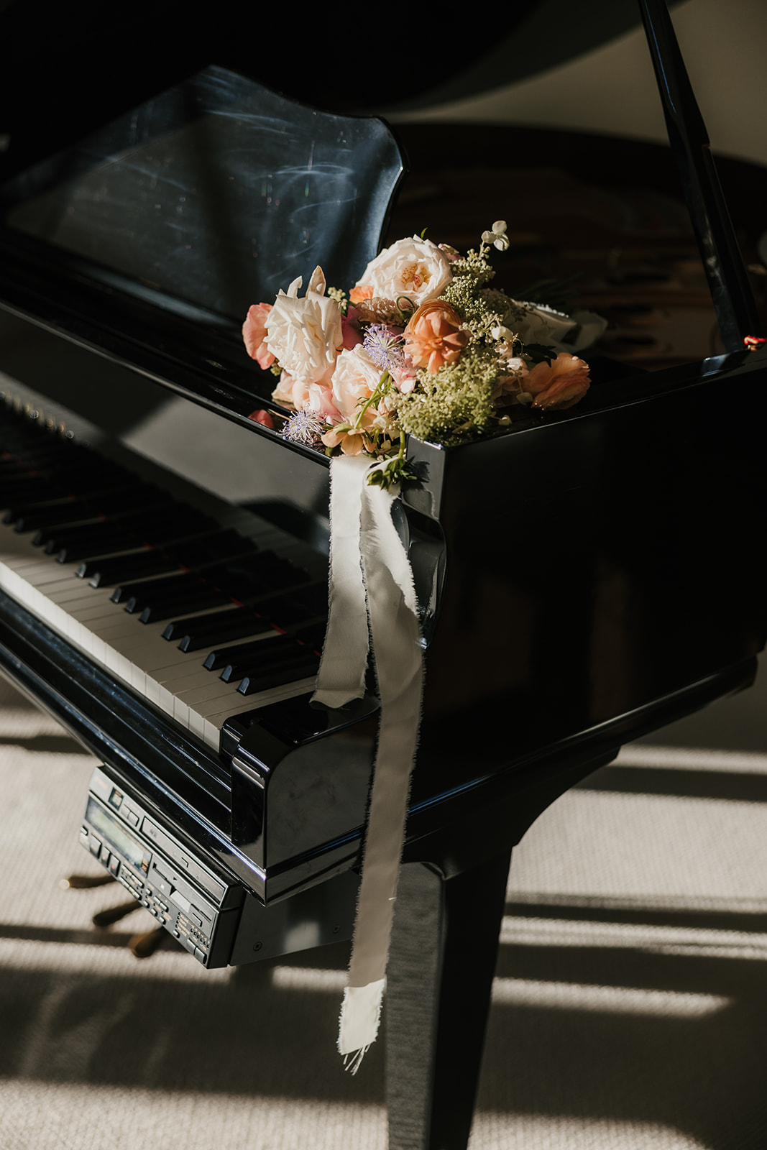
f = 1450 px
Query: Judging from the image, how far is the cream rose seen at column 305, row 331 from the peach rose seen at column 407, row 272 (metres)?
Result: 0.11 meters
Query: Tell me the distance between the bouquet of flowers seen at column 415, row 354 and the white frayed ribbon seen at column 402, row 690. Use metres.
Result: 0.28 meters
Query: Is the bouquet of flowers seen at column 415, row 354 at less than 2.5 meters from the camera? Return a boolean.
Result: true
